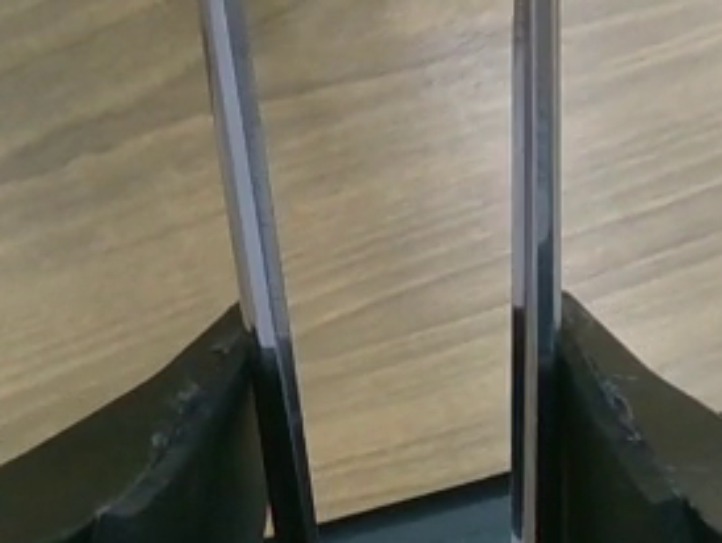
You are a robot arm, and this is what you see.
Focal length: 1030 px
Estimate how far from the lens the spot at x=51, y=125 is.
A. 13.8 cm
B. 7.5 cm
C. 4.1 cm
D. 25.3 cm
D

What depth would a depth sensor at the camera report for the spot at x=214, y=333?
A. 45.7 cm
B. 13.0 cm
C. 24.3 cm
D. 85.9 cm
B

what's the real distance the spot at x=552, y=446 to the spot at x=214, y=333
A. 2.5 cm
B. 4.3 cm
B

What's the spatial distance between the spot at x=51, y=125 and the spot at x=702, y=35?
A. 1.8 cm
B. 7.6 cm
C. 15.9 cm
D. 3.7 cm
C

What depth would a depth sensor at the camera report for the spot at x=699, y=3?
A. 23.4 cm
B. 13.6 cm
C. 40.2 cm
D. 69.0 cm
A

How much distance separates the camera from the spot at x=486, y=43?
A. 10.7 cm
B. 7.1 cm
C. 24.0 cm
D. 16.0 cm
C

